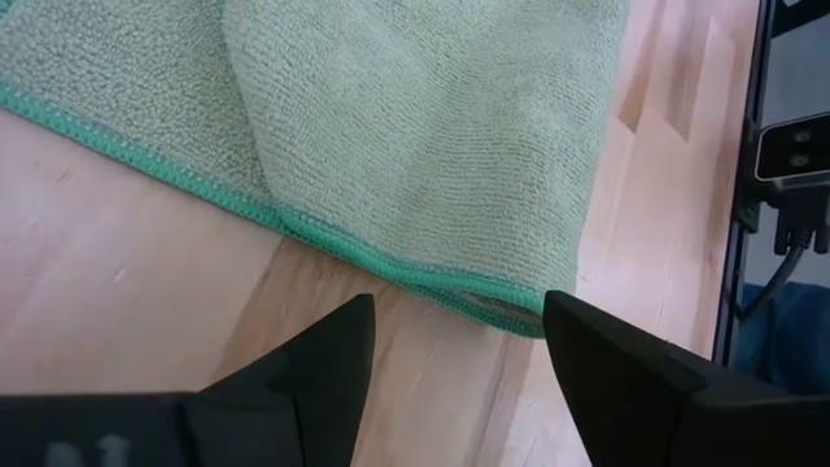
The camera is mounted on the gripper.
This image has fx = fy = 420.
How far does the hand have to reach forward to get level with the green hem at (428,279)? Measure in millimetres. 21
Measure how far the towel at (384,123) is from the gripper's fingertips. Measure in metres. 0.067
